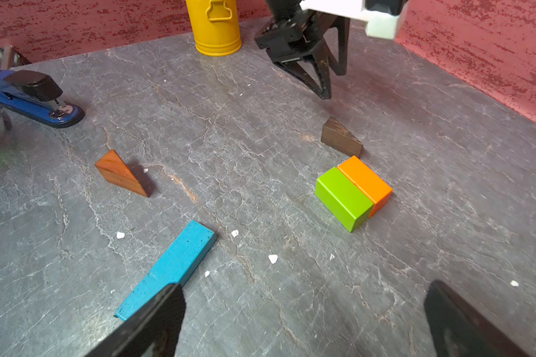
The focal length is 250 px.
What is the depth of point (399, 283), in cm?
24.4
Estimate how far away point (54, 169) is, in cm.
30.5
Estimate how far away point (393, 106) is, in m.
0.425
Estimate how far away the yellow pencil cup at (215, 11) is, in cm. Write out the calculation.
True span: about 8.6 cm
Opposite edges: (189, 15), (237, 9)
Span in pixels = sqrt((237 - 189)^2 + (15 - 9)^2) = 48 px
Distance = focal length * true span / span in pixels = 250 * 8.6 / 48 = 44.8 cm
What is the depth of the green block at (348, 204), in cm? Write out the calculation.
True span: about 6.4 cm
Opposite edges: (322, 175), (364, 221)
Span in pixels = sqrt((364 - 322)^2 + (221 - 175)^2) = 62 px
Distance = focal length * true span / span in pixels = 250 * 6.4 / 62 = 25.8 cm
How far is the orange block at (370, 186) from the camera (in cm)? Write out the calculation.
True span: about 6.3 cm
Opposite edges: (350, 157), (383, 205)
Span in pixels = sqrt((383 - 350)^2 + (205 - 157)^2) = 58 px
Distance = focal length * true span / span in pixels = 250 * 6.3 / 58 = 27.2 cm
